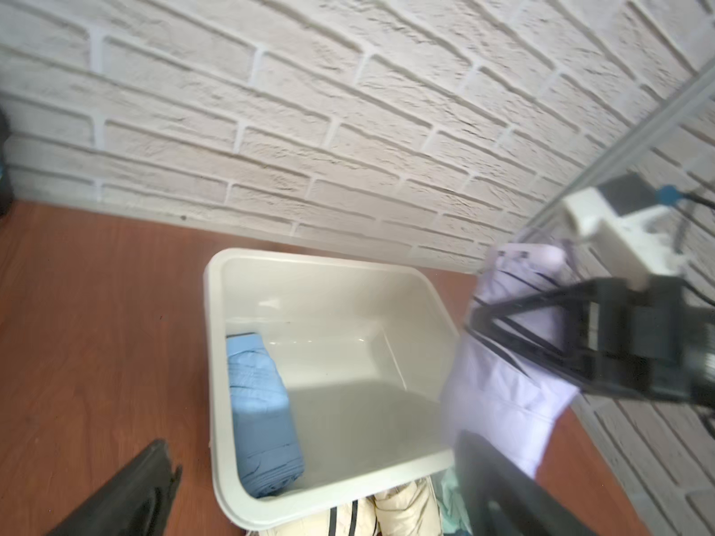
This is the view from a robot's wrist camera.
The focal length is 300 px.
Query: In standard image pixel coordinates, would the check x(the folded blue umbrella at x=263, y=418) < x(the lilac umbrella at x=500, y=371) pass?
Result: yes
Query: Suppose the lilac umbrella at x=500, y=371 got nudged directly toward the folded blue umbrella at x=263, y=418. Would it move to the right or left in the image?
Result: left
